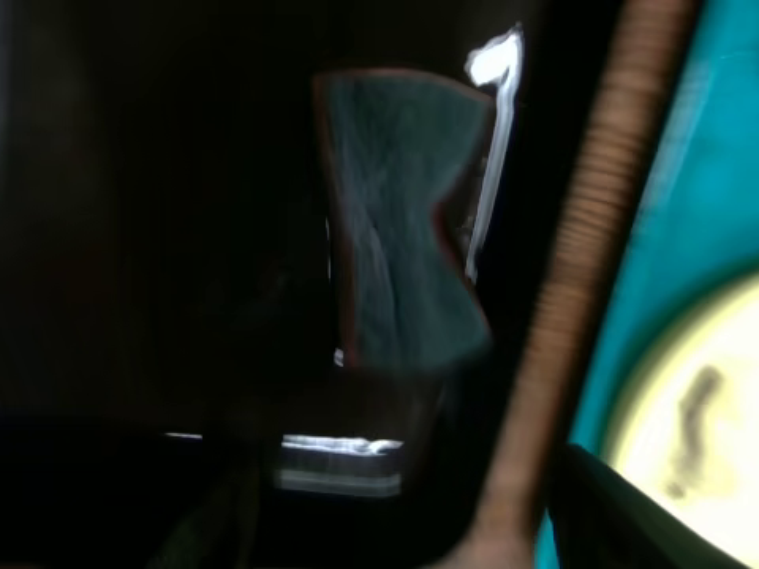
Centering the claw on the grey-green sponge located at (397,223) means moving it 0.1 inches left and 0.6 inches up.
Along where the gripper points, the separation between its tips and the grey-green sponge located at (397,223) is 3.7 inches.
